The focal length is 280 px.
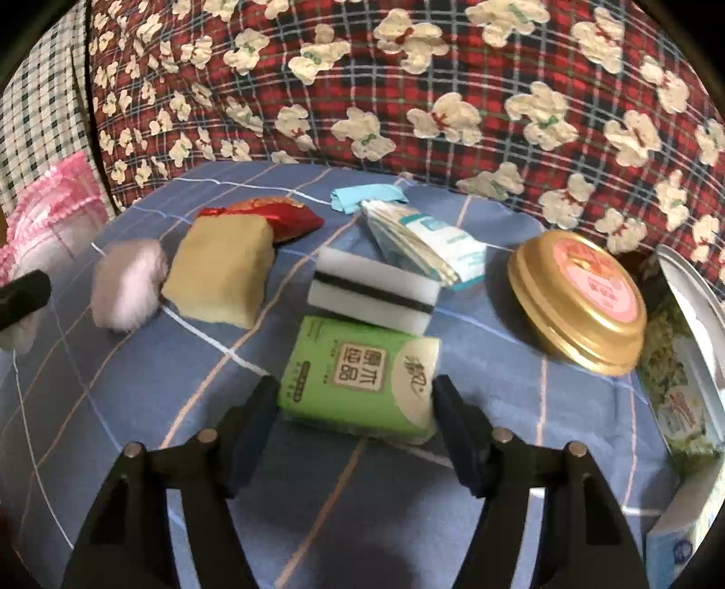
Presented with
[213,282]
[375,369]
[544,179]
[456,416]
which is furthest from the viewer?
[544,179]

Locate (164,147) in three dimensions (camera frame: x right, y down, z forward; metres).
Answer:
(-0.423, -0.363, 0.432)

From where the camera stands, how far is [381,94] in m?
0.227

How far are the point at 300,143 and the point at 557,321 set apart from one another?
0.359m

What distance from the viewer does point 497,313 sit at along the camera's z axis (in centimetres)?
17.2

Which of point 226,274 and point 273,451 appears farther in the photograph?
point 226,274

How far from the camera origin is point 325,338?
0.414 feet

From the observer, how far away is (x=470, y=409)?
3.53 inches

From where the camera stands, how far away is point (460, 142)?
238mm

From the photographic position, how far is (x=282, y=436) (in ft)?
0.398

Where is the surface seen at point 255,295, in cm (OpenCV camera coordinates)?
(-5.9, -0.9, 15.9)

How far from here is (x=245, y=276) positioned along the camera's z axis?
0.142 metres

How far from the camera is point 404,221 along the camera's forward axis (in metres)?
0.164

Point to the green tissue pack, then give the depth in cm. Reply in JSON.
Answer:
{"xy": [360, 378], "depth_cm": 11.3}

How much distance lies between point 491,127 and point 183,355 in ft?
1.078

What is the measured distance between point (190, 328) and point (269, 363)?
6.6cm

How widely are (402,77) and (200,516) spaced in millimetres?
336

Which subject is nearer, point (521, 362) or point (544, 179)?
point (521, 362)
